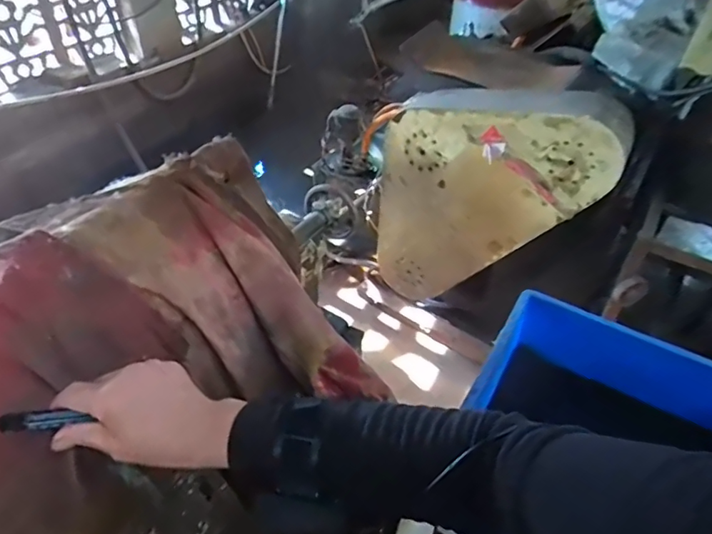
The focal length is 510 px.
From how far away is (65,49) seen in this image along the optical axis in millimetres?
2207

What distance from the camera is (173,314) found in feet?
1.715

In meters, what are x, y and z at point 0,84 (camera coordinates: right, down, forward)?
(-1.430, -0.733, 2.058)

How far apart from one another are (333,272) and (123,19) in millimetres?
1522

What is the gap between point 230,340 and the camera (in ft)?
1.883

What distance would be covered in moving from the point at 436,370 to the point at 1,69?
2066mm

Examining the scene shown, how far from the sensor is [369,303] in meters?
1.962

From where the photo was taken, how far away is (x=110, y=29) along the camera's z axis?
7.590 feet

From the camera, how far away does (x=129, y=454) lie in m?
0.378

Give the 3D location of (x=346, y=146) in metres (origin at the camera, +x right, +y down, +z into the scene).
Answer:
(-0.042, -0.500, 2.128)

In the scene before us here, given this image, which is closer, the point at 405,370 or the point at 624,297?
the point at 624,297

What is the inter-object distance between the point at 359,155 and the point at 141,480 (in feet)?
6.049

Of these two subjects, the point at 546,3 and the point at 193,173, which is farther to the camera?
the point at 546,3

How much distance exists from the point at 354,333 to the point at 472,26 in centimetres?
141.8

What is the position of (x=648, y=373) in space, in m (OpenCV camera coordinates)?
(0.504, 0.184, 0.882)

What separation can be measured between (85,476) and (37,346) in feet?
0.388

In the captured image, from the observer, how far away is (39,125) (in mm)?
1957

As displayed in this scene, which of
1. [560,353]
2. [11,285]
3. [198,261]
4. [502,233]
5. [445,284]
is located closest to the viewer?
[11,285]

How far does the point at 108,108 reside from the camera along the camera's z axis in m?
2.282

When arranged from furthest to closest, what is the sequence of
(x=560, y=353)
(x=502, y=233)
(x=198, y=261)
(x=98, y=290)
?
(x=502, y=233)
(x=560, y=353)
(x=198, y=261)
(x=98, y=290)

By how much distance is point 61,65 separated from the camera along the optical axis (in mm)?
2211

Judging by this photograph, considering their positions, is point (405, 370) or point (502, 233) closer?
point (502, 233)

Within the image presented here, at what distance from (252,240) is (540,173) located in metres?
0.910
